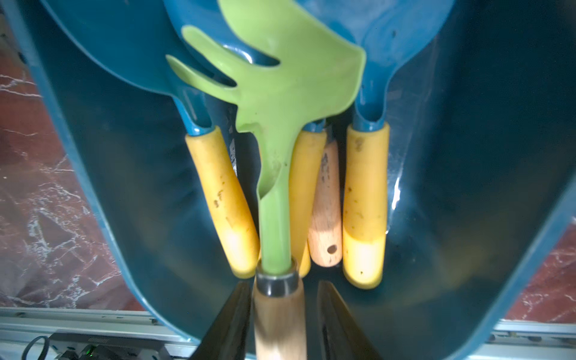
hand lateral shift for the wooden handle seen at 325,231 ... Right: 0.9 in
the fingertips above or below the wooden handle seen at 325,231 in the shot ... Below
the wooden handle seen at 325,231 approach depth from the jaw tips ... 1.2 in
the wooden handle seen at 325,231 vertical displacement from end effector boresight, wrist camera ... Up: 0.3 in
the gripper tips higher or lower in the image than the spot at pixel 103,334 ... Higher
